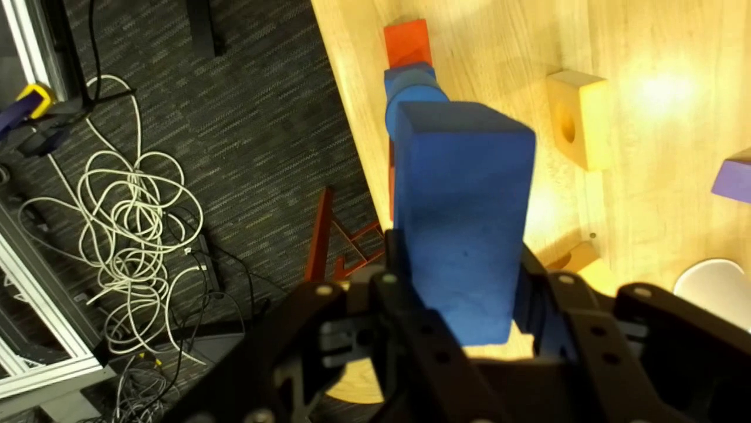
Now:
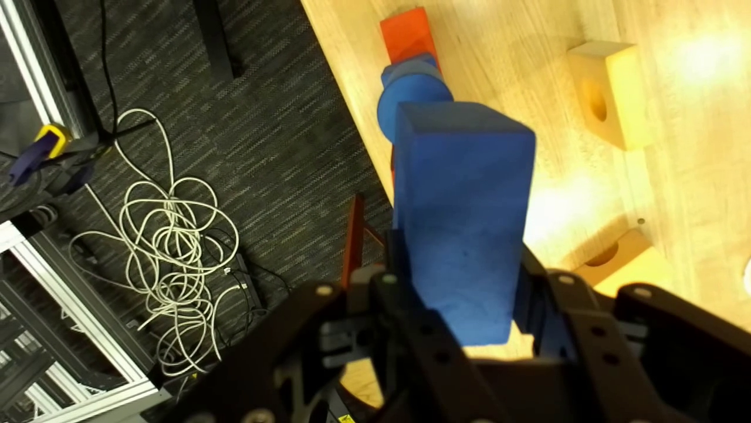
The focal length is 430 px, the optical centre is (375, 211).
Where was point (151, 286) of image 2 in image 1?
[105, 260]
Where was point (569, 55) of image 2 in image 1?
[548, 80]
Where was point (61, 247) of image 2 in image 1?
[11, 210]
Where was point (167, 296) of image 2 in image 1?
[121, 271]
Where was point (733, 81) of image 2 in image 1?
[682, 120]
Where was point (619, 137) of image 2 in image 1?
[583, 158]
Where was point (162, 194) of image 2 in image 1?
[127, 166]
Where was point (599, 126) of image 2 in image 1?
[567, 147]
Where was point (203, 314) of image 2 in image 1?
[157, 292]
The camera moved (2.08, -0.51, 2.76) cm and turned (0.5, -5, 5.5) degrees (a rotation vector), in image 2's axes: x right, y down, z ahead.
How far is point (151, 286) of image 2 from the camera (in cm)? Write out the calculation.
Same point in image 1: (105, 260)
Lens distortion: small
Corrected for the turn = (105, 260) rotated by (-0.5, 5, -5.5) degrees = (160, 284)
Parallax in x = 160 - 151 = 9 px, too small to triangulate
Estimated depth: about 162.5 cm
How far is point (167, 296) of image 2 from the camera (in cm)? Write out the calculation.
Same point in image 1: (121, 271)
Lens distortion: small
Corrected for the turn = (121, 271) rotated by (-0.5, 5, -5.5) degrees = (176, 293)
Parallax in x = 176 - 167 = 9 px, too small to triangulate
Estimated depth: about 163.9 cm
